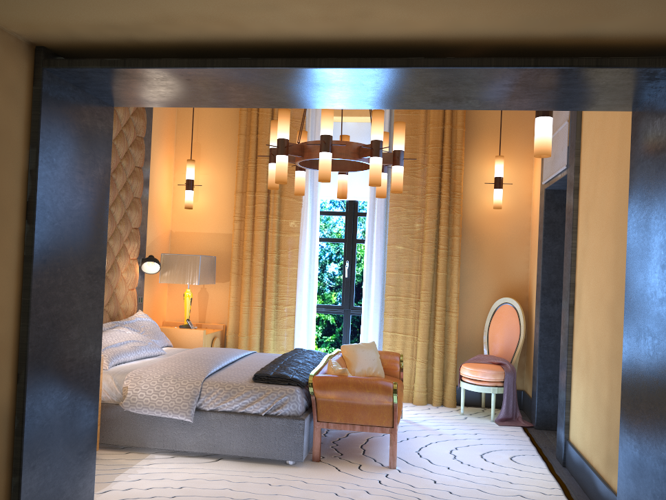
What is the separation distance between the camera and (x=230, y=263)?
674cm

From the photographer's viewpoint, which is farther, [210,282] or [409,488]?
[210,282]

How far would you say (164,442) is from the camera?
4.20 m

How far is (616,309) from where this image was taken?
11.4 ft

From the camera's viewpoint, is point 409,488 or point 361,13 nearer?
point 361,13

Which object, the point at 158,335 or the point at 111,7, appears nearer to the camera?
the point at 111,7

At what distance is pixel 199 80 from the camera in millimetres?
2553

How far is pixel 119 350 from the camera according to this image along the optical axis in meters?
4.69

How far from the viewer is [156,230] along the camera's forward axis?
6489 mm

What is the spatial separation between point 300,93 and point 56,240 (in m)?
1.22

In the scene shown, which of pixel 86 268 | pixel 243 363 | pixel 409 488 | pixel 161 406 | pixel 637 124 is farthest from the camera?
pixel 243 363

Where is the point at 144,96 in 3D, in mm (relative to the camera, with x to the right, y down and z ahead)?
(-874, -708, 2838)

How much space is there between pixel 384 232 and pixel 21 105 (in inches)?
172

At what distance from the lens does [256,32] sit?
224 cm

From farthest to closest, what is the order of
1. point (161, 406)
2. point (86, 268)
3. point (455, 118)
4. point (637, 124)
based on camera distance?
1. point (455, 118)
2. point (161, 406)
3. point (86, 268)
4. point (637, 124)

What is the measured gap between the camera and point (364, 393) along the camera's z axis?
4.13 meters

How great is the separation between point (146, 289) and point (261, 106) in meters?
3.89

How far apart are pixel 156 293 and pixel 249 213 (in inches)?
51.8

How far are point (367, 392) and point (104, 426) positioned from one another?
6.08 ft

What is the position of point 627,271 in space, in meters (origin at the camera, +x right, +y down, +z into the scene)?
(1.29, 0.09, 2.66)

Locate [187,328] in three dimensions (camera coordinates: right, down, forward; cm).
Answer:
(-146, 79, 609)

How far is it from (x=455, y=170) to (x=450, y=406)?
2.39 m

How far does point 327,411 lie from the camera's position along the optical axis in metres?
4.22
